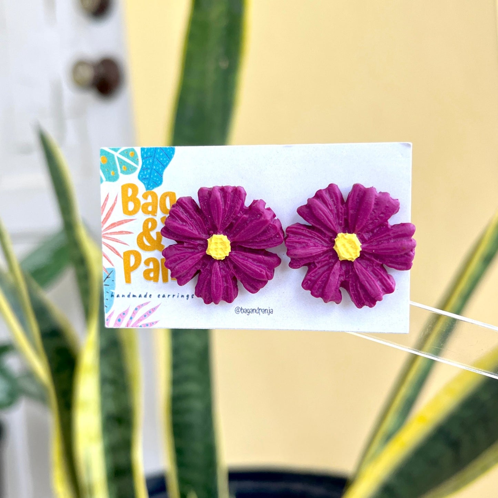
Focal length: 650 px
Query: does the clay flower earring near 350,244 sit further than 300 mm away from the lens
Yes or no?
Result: no
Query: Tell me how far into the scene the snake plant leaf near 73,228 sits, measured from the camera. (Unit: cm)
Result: approx. 31.2 cm
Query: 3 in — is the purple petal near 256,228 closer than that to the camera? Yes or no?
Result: no
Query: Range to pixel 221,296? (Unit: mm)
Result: approx. 199 mm
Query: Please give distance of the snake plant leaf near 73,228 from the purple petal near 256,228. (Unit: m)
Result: approx. 0.146 m
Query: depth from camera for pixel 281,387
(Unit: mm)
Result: approx. 409 mm
